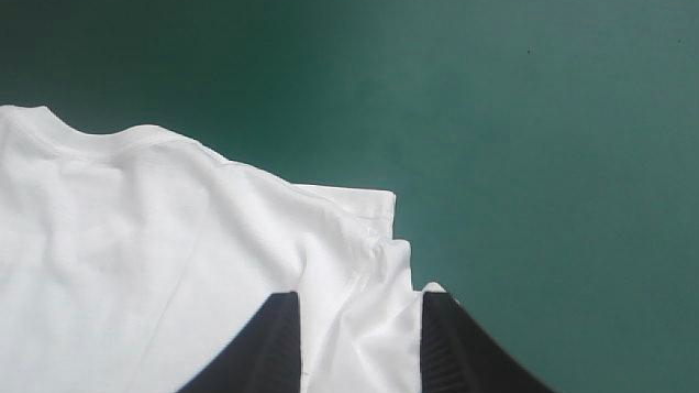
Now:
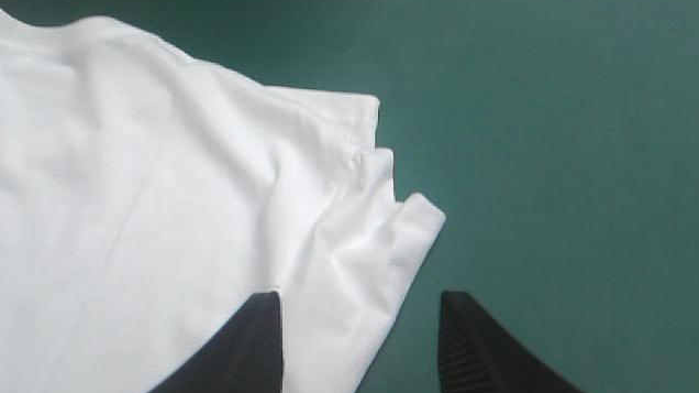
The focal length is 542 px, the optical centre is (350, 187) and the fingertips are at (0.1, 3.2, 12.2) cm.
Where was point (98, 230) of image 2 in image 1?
[140, 320]
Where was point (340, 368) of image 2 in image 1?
out of view
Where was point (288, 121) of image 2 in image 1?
[313, 216]
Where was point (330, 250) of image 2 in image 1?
[354, 338]
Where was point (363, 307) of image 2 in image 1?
out of view
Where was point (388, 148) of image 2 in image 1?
[405, 239]
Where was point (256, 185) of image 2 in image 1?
[285, 276]
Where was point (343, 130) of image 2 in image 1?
[363, 223]
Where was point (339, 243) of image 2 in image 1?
[362, 331]
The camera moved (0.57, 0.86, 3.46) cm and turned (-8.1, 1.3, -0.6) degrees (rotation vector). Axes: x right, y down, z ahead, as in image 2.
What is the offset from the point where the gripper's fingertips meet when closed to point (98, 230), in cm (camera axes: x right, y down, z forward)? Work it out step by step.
In image 1: (140, 320)
Lens distortion: small
With the camera's turn undone = (140, 320) rotated by (8.1, -1.3, 0.6) degrees = (130, 240)
Disparity in x = 130 - 98 = 32 px
Pixels from centre = 130 - 350 = -220 px
Depth = (focal length * move right - pixels from centre * move ahead) / disparity = (542 * 0.57 - (-220) * 3.46) / 32 = (308.94 - (-761.2)) / 32 = 1070.14 / 32 = 33.4 cm
Right of the camera = (x - centre x) * depth / focal length = (98 - 350) * 33.4 / 542 = -15.5 cm
Down from the camera = (y - centre y) * depth / focal length = (230 - 187) * 33.4 / 542 = 2.6 cm
From the fingertips = (right, down, depth) - fingertips = (-15.5, 2.6, 33.4) - (0.1, 3.2, 12.2) = (-15.6, -0.6, 21.2) cm
Between the fingers? no
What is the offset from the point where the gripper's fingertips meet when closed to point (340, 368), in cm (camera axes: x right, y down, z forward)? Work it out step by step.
In image 1: out of view, so can't triangulate
Depth by eye ~ 29.6 cm
Right of the camera = (x - centre x) * depth / focal length = (340 - 350) * 29.6 / 542 = -0.5 cm
Down from the camera = (y - centre y) * depth / focal length = (368 - 187) * 29.6 / 542 = 9.9 cm
From the fingertips = (right, down, depth) - fingertips = (-0.5, 9.9, 29.6) - (0.1, 3.2, 12.2) = (-0.6, 6.7, 17.4) cm
Between the fingers? no
